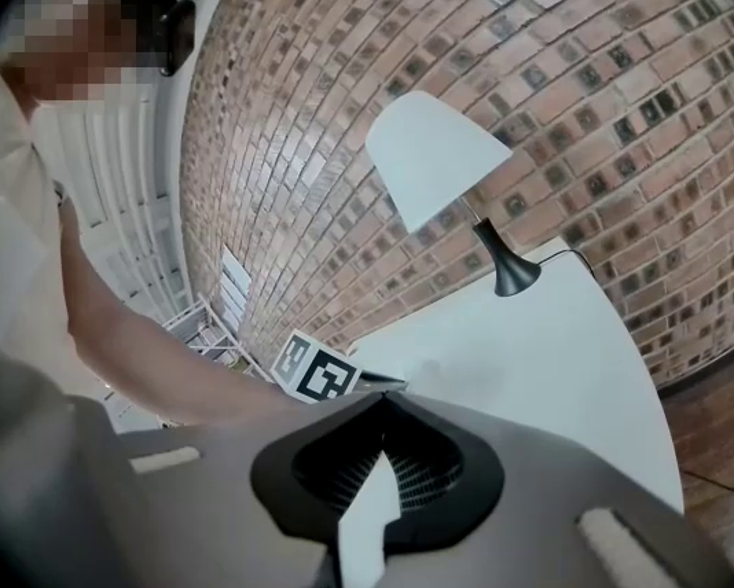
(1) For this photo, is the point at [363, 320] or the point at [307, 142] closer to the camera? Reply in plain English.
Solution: Of the point at [363, 320] and the point at [307, 142], the shallower in depth is the point at [307, 142].
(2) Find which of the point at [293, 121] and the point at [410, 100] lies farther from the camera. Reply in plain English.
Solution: Between the point at [410, 100] and the point at [293, 121], the one that lies farther from the camera is the point at [293, 121].
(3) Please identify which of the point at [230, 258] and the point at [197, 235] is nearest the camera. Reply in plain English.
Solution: Between the point at [230, 258] and the point at [197, 235], the one that comes first in depth is the point at [230, 258].
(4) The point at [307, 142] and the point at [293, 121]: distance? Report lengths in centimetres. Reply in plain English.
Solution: Measured point to point, the point at [307, 142] and the point at [293, 121] are 8.9 cm apart.
